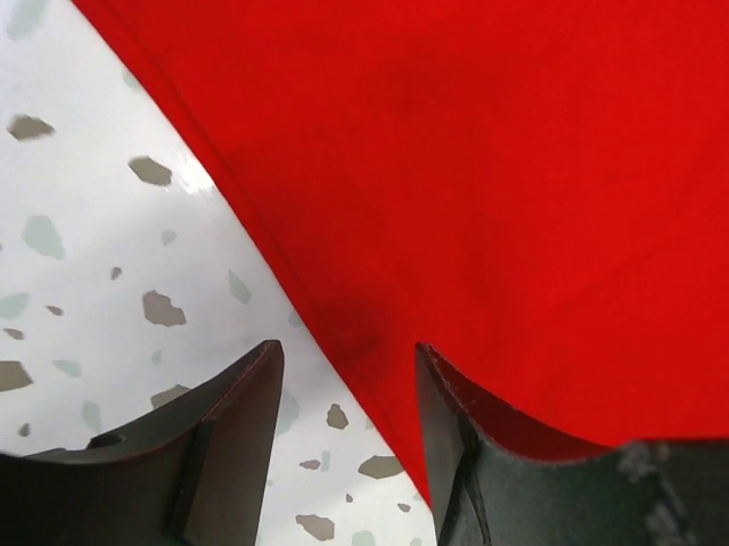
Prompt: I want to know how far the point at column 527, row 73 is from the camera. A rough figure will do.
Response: 155 millimeters

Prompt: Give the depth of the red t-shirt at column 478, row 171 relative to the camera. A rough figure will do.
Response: 163 millimeters

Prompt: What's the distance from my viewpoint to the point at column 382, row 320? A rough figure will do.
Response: 175 millimeters

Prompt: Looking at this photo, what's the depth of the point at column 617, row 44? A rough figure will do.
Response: 156 millimeters

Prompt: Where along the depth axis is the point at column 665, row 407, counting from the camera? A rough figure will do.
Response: 203 millimeters

